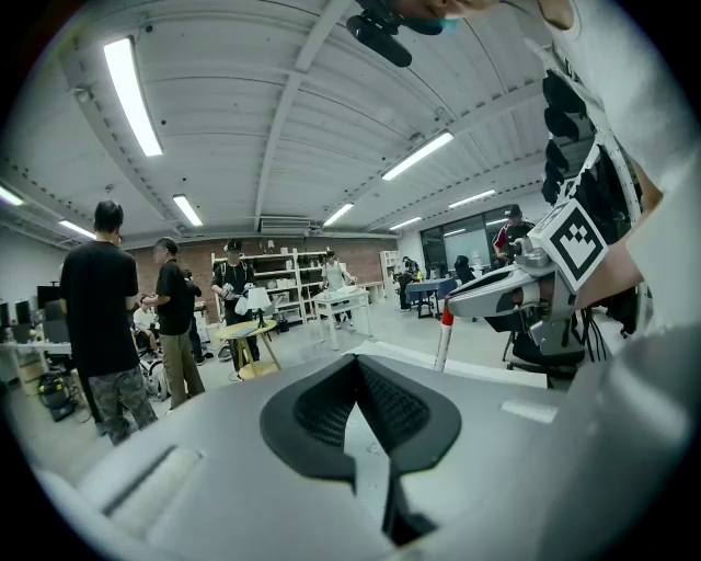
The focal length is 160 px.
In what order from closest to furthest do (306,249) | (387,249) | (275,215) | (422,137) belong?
1. (422,137)
2. (275,215)
3. (306,249)
4. (387,249)

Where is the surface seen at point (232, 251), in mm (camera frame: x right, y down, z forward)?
(-1368, -290, 1638)

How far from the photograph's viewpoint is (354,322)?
3.104 metres

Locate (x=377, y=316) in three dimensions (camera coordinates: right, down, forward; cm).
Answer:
(57.6, 92.0, 377.8)

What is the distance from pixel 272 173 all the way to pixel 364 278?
143.14 inches

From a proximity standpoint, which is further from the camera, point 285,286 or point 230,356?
point 285,286

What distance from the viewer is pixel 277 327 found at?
3.369 m

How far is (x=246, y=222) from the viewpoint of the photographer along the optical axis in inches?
140.02

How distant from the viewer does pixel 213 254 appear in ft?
9.382

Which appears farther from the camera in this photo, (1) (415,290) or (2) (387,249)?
(2) (387,249)

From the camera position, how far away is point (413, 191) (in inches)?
135.45

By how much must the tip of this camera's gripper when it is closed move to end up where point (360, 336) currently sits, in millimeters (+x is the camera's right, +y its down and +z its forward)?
(132, 971, 2605)

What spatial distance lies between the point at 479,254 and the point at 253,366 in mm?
5631

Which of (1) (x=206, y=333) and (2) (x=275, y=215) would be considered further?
(2) (x=275, y=215)

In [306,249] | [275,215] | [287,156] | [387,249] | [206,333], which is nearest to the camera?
[287,156]

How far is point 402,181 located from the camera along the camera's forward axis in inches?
116.80

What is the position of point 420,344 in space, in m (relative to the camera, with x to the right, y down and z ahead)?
(0.951, 0.960, 2.148)

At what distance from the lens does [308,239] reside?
4316 millimetres

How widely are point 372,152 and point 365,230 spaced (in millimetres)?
3032

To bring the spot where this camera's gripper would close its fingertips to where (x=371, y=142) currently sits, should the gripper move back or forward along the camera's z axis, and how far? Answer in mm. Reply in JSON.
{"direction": "forward", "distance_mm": 1770}

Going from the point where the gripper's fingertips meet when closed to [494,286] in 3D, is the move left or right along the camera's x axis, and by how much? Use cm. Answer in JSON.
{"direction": "right", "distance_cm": 13.9}

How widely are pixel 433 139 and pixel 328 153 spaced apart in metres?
1.389

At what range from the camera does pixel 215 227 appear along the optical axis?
3290 millimetres

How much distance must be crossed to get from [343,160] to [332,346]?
285.2 centimetres

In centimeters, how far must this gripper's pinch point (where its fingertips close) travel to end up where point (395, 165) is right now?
257.0

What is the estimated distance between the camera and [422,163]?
2408mm

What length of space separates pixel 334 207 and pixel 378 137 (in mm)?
2177
